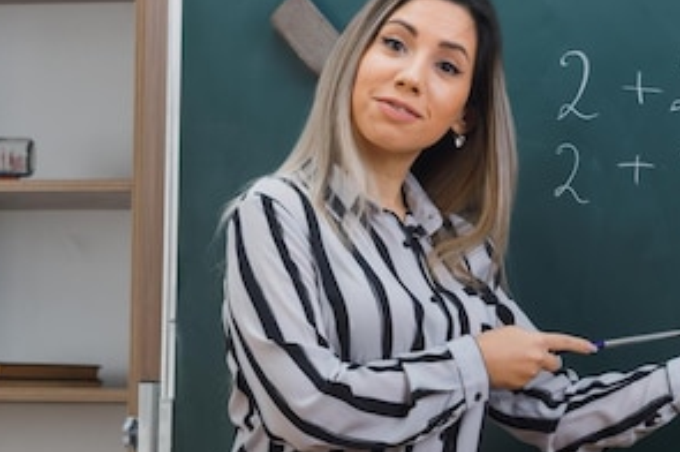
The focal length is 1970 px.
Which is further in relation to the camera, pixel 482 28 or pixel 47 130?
pixel 47 130

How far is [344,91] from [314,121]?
2.2 inches

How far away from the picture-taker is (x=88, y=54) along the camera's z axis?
373 centimetres

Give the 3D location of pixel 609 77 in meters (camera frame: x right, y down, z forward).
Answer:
(0.39, -0.22, 2.86)

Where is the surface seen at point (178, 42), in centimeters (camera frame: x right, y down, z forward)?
(-24, -28, 304)

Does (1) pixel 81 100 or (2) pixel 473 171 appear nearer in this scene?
(2) pixel 473 171

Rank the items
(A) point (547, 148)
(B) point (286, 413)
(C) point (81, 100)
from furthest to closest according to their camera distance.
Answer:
(C) point (81, 100) → (A) point (547, 148) → (B) point (286, 413)

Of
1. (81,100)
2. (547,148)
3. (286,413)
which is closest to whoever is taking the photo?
(286,413)

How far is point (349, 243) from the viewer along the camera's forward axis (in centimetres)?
247

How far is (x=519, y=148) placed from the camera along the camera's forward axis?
113 inches

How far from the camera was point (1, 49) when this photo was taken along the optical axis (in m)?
3.77

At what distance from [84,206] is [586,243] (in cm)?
116

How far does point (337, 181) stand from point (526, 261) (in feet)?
1.44

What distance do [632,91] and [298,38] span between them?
505 mm

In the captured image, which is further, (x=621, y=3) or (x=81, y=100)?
(x=81, y=100)

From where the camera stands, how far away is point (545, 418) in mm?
2650

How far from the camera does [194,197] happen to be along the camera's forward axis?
9.85 feet

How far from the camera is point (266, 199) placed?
2.44m

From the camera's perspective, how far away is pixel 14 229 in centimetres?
372

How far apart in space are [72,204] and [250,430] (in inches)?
48.1

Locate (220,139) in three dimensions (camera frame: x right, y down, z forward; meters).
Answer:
(-0.18, -0.13, 3.00)

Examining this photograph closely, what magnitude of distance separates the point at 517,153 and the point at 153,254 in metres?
0.78

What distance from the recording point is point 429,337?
8.09 feet
